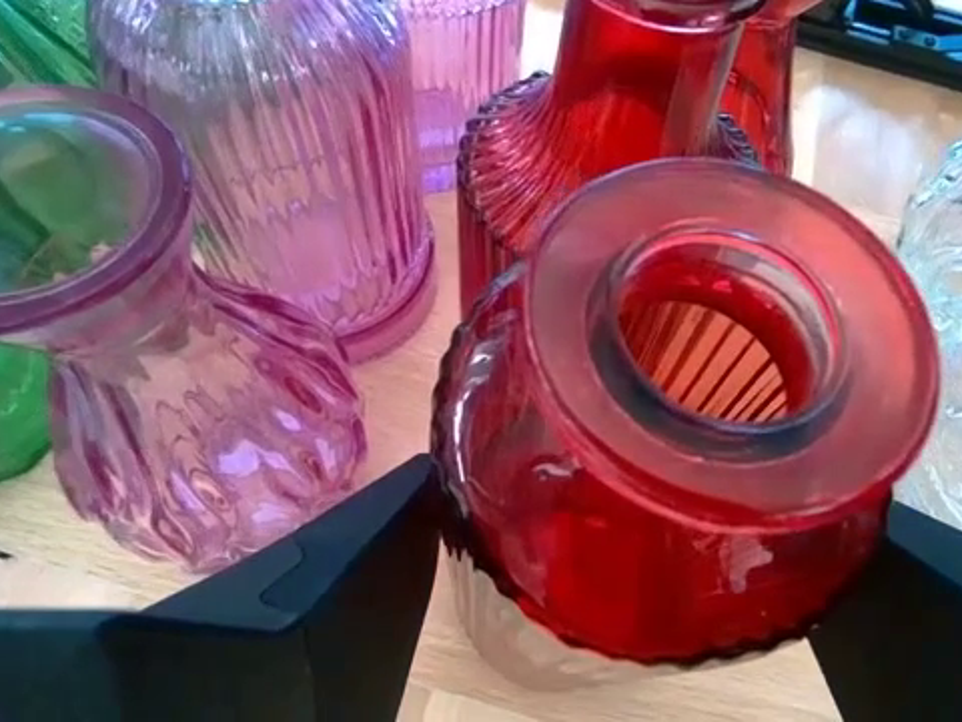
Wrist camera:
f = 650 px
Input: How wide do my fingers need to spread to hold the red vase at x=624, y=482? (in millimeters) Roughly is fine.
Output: 60 mm
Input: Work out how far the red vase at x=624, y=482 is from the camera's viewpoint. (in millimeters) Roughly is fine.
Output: 62 mm
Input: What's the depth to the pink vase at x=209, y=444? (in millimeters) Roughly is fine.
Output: 117 mm
